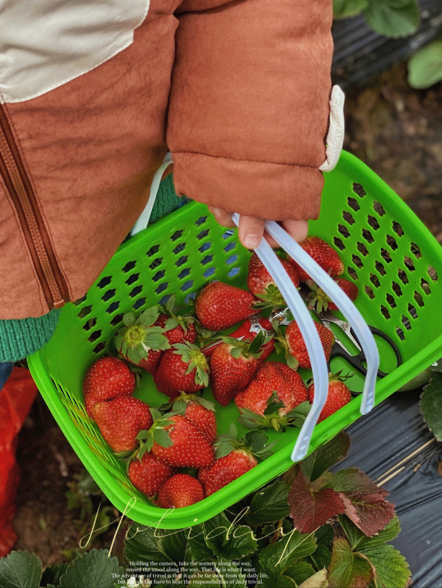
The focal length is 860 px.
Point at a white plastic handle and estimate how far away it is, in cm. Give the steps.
Location: (307, 338)
Opposite edges: (235, 213), (304, 457)
Apparent span = √((304 - 235)² + (457 - 213)²) = 254 px
Physical span ≈ 13.0 cm
Depth = focal length × physical span / apparent span = 860 × 13.0 / 254 = 44.0 cm
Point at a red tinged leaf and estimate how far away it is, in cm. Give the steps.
Location: (363, 500)
Opposite edges: (340, 470), (383, 528)
Apparent span = √((383 - 340)² + (528 - 470)²) = 72 px
Physical span ≈ 4.5 cm
Depth = focal length × physical span / apparent span = 860 × 4.5 / 72 = 53.8 cm
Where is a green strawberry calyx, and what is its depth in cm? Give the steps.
Location: (275, 415)
Opposite edges: (237, 419), (308, 411)
Apparent span = √((308 - 237)² + (419 - 411)²) = 71 px
Physical span ≈ 4.5 cm
Depth = focal length × physical span / apparent span = 860 × 4.5 / 71 = 54.5 cm
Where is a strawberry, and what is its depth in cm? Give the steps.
Location: (177, 441)
Opposite edges: (140, 431), (213, 458)
Apparent span = √((213 - 140)² + (458 - 431)²) = 78 px
Physical span ≈ 4.7 cm
Depth = focal length × physical span / apparent span = 860 × 4.7 / 78 = 51.8 cm
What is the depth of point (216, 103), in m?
0.444
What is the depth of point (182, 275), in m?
0.607
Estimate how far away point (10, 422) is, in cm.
62.5
